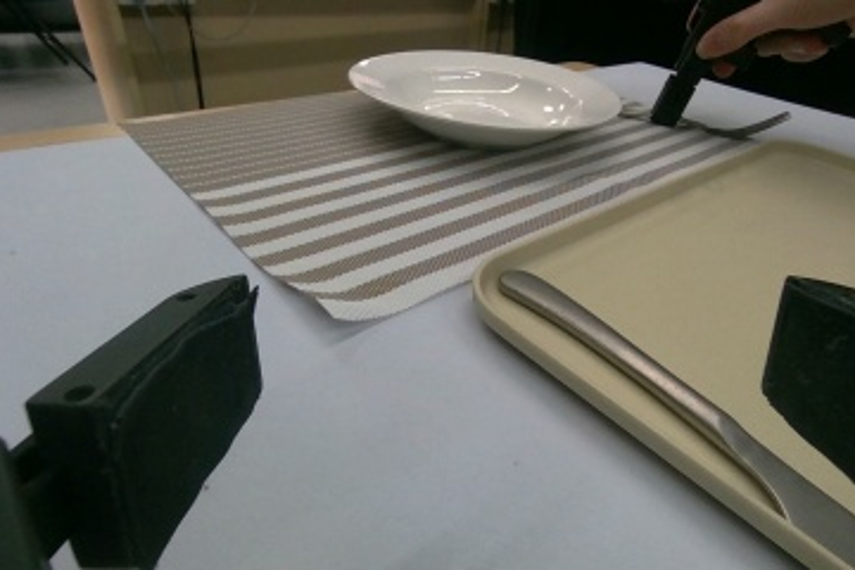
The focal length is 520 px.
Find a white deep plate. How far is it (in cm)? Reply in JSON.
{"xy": [488, 100], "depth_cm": 46.2}
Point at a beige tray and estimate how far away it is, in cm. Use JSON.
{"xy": [675, 264], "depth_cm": 26.6}
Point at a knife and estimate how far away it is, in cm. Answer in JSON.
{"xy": [813, 514], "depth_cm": 14.8}
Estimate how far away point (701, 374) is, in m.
0.199
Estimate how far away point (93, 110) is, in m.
2.255
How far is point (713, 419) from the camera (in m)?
0.172
